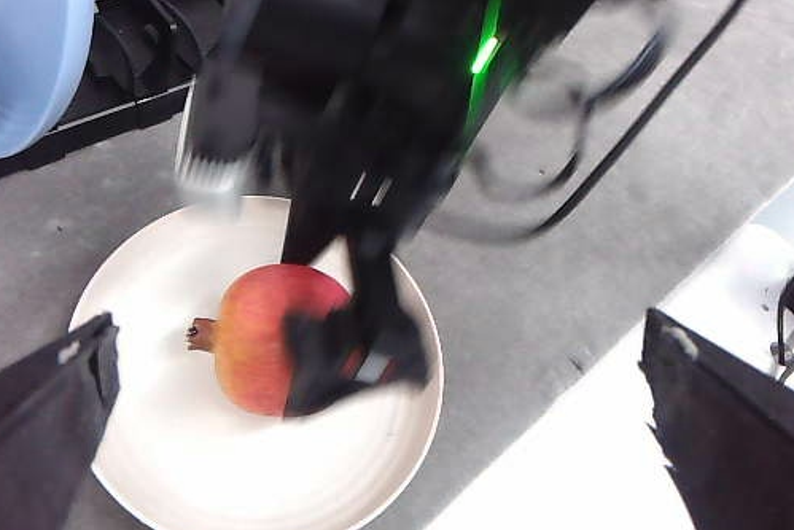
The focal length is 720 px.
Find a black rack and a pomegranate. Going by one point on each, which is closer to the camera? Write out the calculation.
Black rack: at (129, 23), depth ≈ 53.9 cm
Pomegranate: at (245, 344), depth ≈ 35.9 cm
Compare the depths: 35.9 < 53.9
Closer to the camera: pomegranate
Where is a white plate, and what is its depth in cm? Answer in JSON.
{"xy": [207, 471], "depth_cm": 37.1}
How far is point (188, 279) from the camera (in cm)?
43.4
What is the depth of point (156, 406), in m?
0.385
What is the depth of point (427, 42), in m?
0.239
